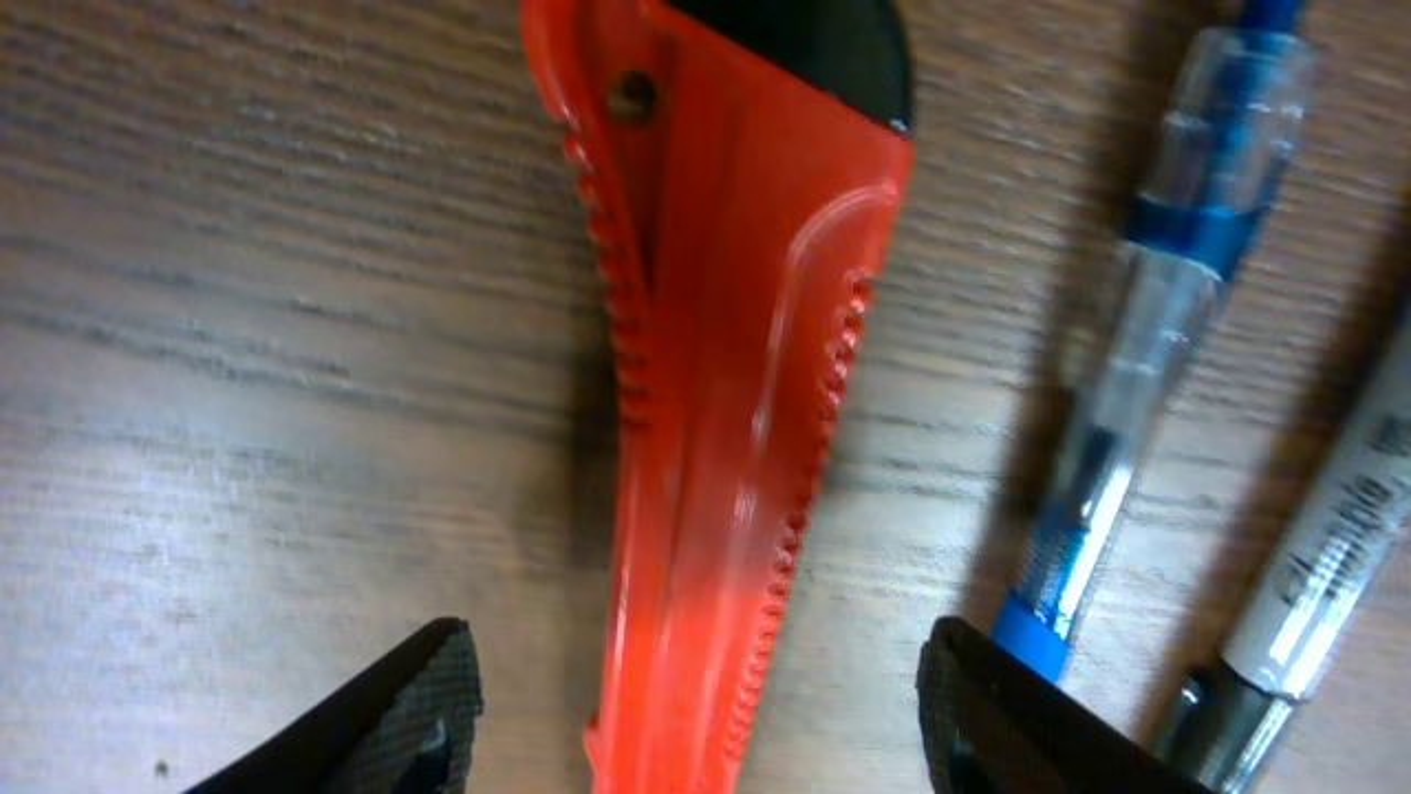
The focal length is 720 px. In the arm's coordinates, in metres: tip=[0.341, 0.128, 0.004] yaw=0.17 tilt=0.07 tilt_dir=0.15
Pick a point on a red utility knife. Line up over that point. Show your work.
Red utility knife: at (728, 100)
Going straight down, the gripper lands at: (698, 637)
Gap right in the picture ≈ 0.003 m
Gap up in the picture ≈ 0.067 m
Picture right, in the arm's axes = (cos(yaw), sin(yaw)) = (cos(0.17), sin(0.17)) = (0.986, 0.169)
Picture up, in the arm's axes = (-sin(yaw), cos(yaw)) = (-0.169, 0.986)
Move = gap right * picture right + gap up * picture up = 0.003 * (0.986, 0.169) + 0.067 * (-0.169, 0.986) = (-0.008, 0.067) m
Goal = tip + move = (0.341, 0.128) + (-0.008, 0.067) = (0.333, 0.195) m
Length of the move = sqrt((-0.008)^2 + 0.067^2) = 0.067 m
Lined up to begin with (within 0.02 m)? 0.067 >= 0.02, so no
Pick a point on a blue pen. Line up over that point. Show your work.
Blue pen: at (1231, 122)
Going straight down, the gripper lands at: (698, 637)
Gap right in the picture ≈ 0.059 m
Gap up in the picture ≈ 0.065 m
Picture right, in the arm's axes = (cos(yaw), sin(yaw)) = (cos(0.17), sin(0.17)) = (0.986, 0.169)
Picture up, in the arm's axes = (-sin(yaw), cos(yaw)) = (-0.169, 0.986)
Move = gap right * picture right + gap up * picture up = 0.059 * (0.986, 0.169) + 0.065 * (-0.169, 0.986) = (0.047, 0.074) m
Goal = tip + move = (0.341, 0.128) + (0.047, 0.074) = (0.388, 0.202) m
Length of the move = sqrt(0.047^2 + 0.074^2) = 0.088 m
Lined up to begin with (within 0.02 m)? 0.088 >= 0.02, so no
